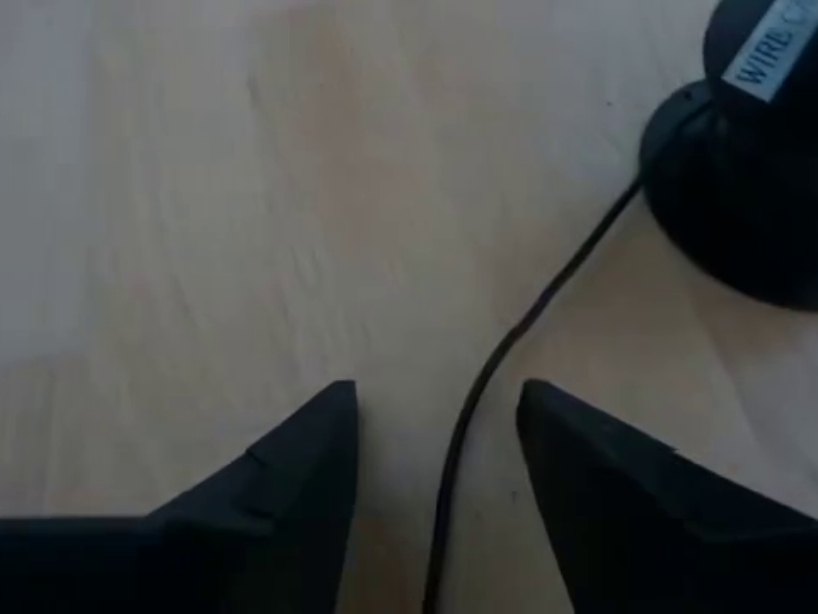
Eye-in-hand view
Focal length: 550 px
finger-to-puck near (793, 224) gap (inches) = 2.9
